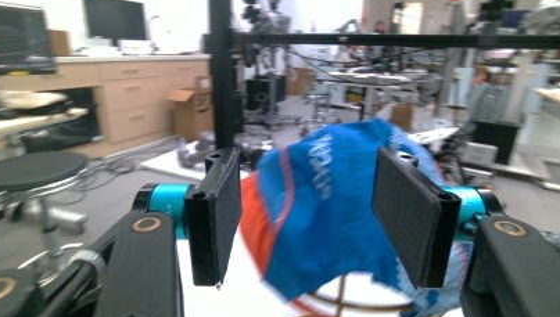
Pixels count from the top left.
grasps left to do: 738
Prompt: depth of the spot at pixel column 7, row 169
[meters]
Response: Approximately 0.95 meters.

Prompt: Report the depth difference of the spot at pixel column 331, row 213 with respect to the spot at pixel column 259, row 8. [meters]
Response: Approximately -1.04 meters.

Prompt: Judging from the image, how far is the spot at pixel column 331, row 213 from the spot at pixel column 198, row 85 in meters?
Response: Approximately 3.01 meters.

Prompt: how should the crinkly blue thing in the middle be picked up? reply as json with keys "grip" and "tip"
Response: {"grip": "gentle pinch on a loose fold", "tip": "lift slowly so it doesn't snag or tear"}

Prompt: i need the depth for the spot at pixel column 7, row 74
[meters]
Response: Approximately 1.42 meters.

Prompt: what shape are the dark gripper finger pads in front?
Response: flat and roughly rectangular

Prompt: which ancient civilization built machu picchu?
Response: the inca

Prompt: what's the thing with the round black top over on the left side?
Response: it's a stool with a round padded seat.

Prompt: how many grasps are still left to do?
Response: 738 grasps

